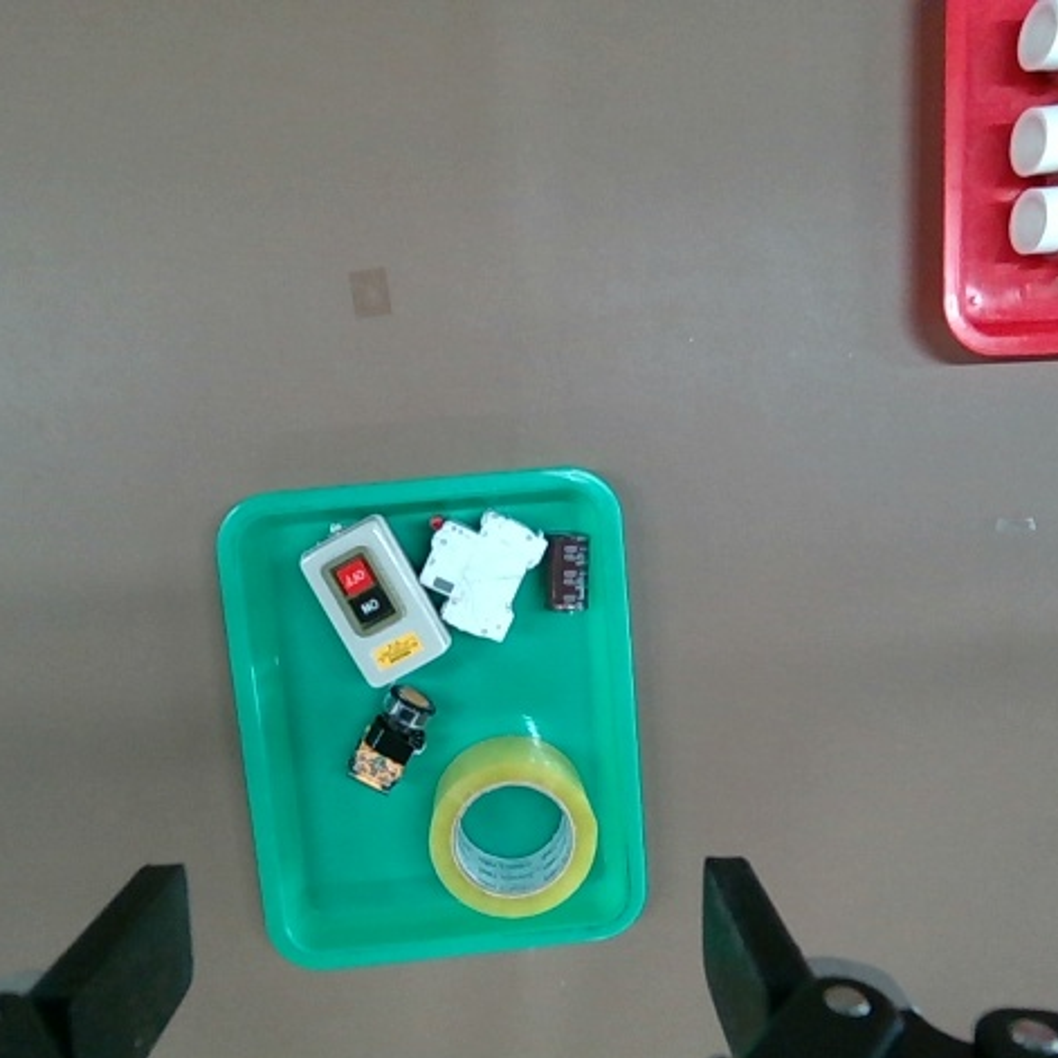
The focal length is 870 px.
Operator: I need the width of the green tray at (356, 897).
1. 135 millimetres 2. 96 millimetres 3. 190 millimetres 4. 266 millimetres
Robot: 4.
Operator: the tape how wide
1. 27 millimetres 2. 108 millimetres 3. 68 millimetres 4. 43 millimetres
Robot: 2.
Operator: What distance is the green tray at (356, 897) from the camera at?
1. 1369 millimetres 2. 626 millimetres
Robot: 2.
